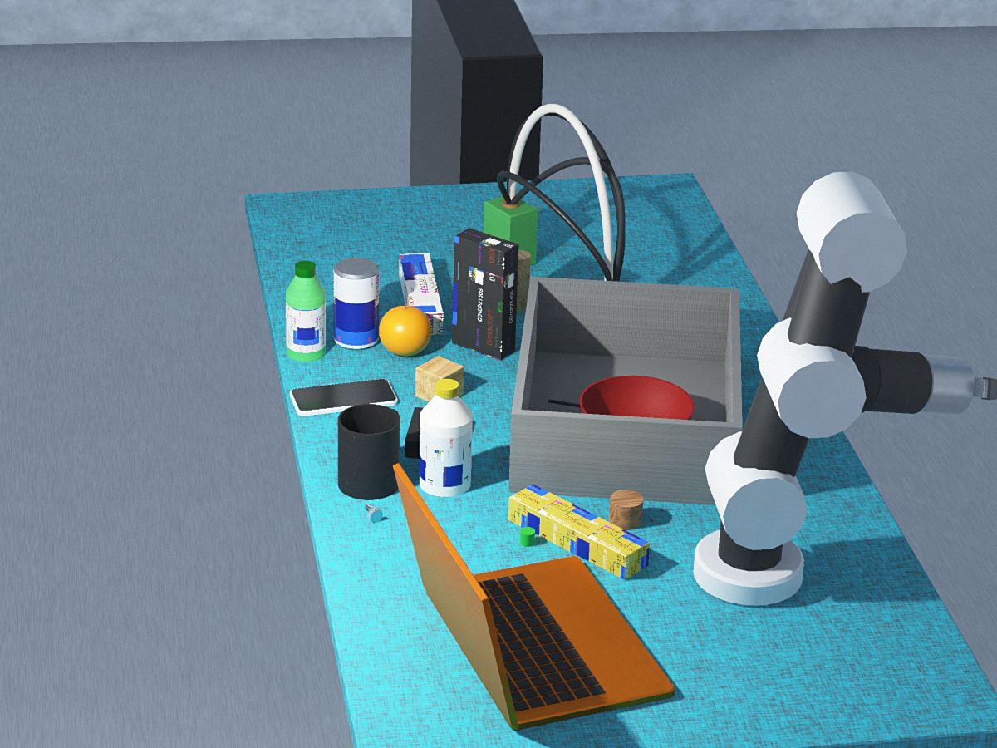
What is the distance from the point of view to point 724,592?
3.081 m

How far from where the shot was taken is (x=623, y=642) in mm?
2988

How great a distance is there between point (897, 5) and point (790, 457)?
4128mm

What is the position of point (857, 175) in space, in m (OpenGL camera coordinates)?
(0.423, 0.234, -2.939)

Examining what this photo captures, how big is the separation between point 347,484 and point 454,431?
16.0 cm

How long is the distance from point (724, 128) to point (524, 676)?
3551 mm

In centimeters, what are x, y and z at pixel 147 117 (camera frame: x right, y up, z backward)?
(-88.0, 64.3, -625.2)

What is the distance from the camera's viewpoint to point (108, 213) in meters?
5.760

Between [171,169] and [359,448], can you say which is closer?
[359,448]

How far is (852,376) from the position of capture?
2872mm

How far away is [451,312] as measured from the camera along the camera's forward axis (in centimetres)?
375.0

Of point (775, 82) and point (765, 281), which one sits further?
point (775, 82)

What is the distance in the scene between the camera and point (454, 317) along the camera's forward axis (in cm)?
363.9

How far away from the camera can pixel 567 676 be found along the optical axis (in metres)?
2.921

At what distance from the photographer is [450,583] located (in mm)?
2893

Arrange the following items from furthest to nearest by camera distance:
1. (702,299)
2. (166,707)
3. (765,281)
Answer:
(765,281)
(166,707)
(702,299)

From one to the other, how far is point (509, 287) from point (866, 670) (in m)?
0.878
